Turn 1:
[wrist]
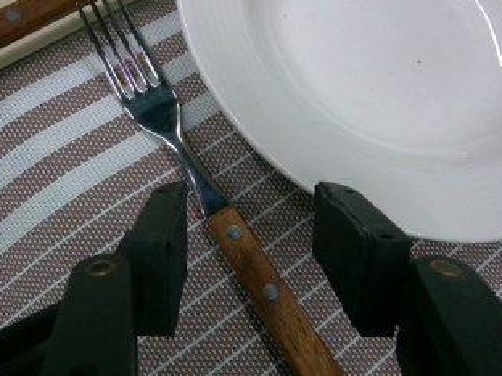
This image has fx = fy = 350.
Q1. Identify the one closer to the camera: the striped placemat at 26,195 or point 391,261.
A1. point 391,261

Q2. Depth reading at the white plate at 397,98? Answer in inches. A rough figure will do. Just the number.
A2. 7

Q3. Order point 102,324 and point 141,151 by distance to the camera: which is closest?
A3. point 102,324

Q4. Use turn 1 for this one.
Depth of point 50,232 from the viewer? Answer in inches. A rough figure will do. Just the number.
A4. 5

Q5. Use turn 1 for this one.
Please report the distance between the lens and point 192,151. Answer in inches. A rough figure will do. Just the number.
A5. 6

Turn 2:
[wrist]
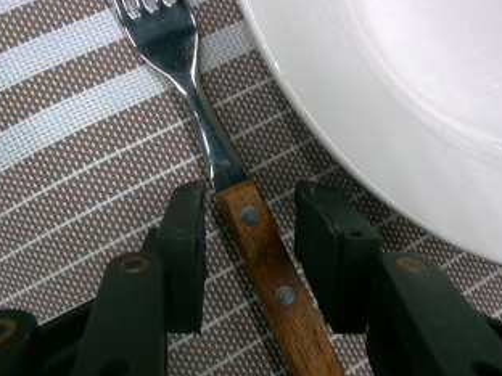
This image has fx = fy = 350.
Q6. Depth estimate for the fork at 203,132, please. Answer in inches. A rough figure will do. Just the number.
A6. 5

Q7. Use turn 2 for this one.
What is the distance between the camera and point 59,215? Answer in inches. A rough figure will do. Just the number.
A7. 4

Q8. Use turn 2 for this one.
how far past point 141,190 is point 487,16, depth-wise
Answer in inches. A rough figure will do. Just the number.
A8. 1

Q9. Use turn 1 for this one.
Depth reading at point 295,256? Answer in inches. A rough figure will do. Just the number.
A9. 6

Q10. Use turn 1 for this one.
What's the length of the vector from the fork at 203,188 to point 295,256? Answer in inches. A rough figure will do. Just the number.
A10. 2

